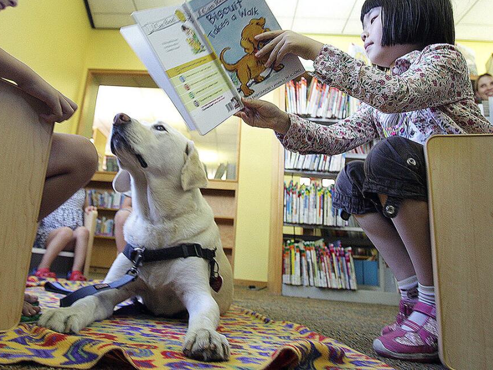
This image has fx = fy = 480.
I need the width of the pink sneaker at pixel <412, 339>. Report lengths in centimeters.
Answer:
8.2 centimeters
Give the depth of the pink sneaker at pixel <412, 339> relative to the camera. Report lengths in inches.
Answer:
34.2 inches
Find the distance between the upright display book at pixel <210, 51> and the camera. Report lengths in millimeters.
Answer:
943 millimeters
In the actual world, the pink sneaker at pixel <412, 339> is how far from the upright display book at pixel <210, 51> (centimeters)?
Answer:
64.5 centimeters
